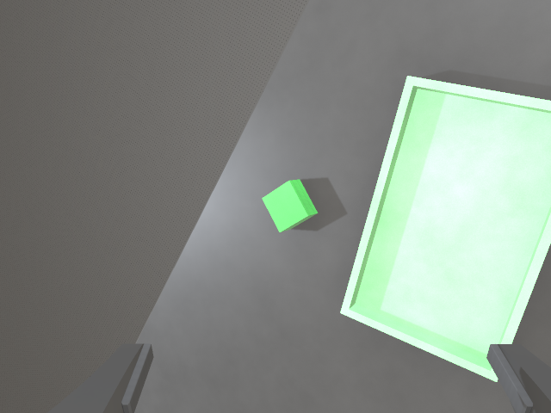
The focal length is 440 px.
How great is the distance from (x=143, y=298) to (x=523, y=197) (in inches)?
69.23

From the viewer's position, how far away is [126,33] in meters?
1.787

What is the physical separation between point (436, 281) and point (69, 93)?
2.006 meters

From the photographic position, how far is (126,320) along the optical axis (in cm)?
194.9

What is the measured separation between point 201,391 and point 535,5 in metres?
0.515

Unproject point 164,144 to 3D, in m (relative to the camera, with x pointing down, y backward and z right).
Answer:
(-0.244, -1.748, -0.442)

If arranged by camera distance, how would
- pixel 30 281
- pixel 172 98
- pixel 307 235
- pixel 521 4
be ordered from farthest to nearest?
pixel 30 281 > pixel 172 98 > pixel 307 235 > pixel 521 4

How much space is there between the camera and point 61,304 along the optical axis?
2.158 m

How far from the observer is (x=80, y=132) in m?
1.974

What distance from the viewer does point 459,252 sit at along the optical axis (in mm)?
377

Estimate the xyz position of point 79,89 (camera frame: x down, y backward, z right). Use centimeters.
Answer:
(-52.0, -195.0, -86.6)

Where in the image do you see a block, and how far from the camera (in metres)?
[289,205], 0.428 metres

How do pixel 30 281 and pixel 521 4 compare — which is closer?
pixel 521 4

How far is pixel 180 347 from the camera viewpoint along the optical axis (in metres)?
0.546

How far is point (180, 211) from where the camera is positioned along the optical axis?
1.740 m

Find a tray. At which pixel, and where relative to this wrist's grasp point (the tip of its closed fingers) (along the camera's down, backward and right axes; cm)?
(456,221), offset (-2.9, -24.9, 14.2)

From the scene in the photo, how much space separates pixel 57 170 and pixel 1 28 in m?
0.788

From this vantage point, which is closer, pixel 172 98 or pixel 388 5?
pixel 388 5

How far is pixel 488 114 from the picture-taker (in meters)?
0.357
